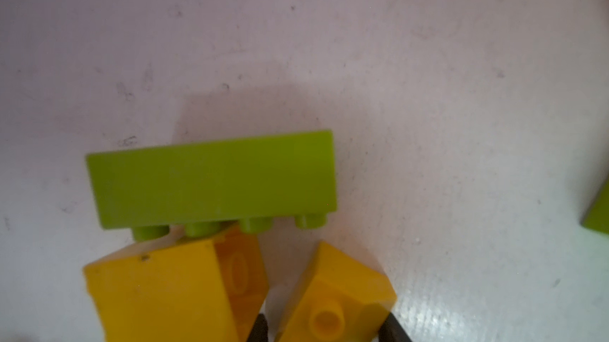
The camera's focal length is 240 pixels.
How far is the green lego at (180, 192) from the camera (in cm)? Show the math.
Real size: about 6.3 cm
Edge pixels: (95, 201), (334, 177)
Size in pixels = sqrt((334 - 95)^2 + (201 - 177)^2) = 240 px
Distance = focal length * real size / size in pixels = 240 * 6.3 / 240 = 6.3 cm
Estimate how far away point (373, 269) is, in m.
0.095
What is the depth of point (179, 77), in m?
0.087
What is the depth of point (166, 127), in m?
0.090
